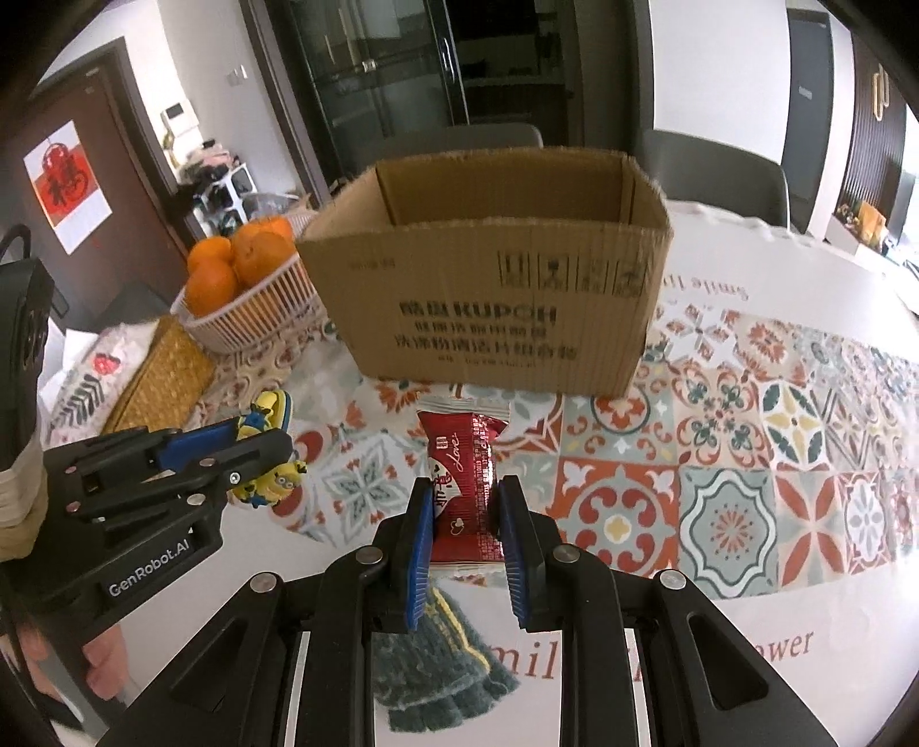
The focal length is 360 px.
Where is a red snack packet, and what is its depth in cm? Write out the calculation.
Location: (460, 429)
Edge pixels: (463, 400), (463, 563)
Size in pixels = 563 - 400 = 163 px
Real size ≈ 5.6 cm
Distance from the camera = focal length · real size / size in pixels = 360 · 5.6 / 163 = 12.4 cm
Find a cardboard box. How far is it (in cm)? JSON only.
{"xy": [515, 268], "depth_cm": 18.6}
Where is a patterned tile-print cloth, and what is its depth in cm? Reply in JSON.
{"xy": [754, 460], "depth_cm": 21.0}
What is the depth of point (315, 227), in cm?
21.6
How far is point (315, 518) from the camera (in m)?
0.248
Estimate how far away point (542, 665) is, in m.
0.166
